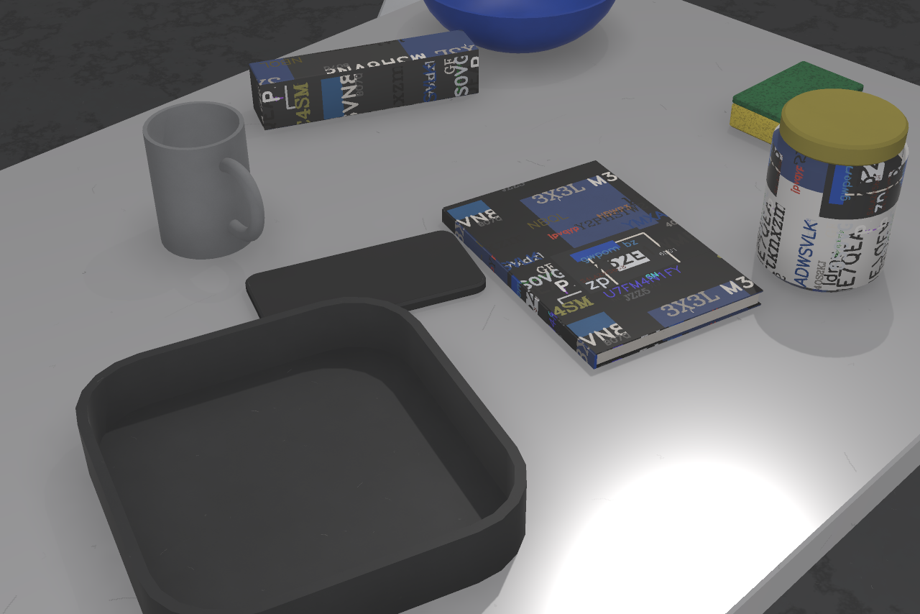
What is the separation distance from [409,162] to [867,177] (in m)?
0.357

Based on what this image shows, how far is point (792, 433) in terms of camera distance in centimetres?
77.8

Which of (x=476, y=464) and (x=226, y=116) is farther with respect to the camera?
(x=226, y=116)

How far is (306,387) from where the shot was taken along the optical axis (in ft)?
2.657

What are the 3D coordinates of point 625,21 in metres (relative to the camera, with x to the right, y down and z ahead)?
(0.153, -0.264, 1.232)

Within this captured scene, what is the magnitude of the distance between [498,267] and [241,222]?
0.183 m

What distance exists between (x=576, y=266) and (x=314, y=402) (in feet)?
0.687

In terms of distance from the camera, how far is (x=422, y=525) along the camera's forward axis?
71.6 cm

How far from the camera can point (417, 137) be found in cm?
106.1

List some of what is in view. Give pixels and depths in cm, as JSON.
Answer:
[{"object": "box", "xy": [364, 78], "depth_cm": 107.6}, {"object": "mug", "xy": [202, 180], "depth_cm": 88.9}]

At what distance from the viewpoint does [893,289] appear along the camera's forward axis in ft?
2.925

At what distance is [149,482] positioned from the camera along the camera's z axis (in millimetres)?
745

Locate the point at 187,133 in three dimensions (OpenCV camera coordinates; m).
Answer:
(-0.192, -0.122, 0.938)

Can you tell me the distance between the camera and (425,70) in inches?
42.93

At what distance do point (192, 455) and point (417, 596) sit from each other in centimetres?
17.1

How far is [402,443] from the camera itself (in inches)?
30.25

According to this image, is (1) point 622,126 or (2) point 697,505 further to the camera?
(1) point 622,126

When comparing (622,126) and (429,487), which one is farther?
(622,126)
